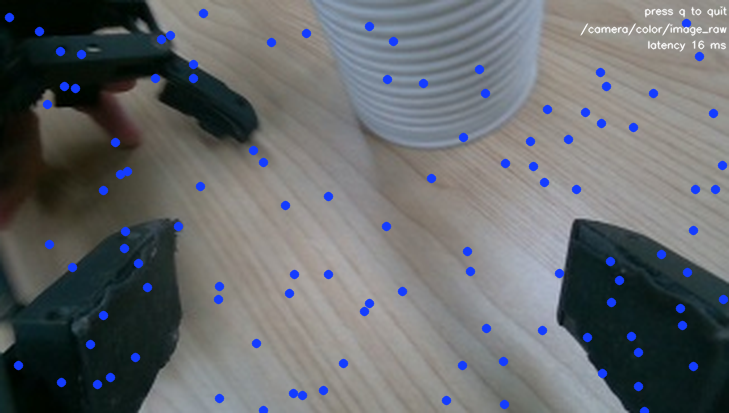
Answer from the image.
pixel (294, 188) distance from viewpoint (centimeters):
19.2
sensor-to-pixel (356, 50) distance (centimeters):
14.7
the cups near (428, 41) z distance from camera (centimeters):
13.5
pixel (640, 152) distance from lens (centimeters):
16.5
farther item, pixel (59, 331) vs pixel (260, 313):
pixel (260, 313)
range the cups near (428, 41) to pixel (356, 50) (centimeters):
2.3
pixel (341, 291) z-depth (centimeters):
16.9
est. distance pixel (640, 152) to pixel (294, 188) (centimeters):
12.2
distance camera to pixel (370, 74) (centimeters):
15.5
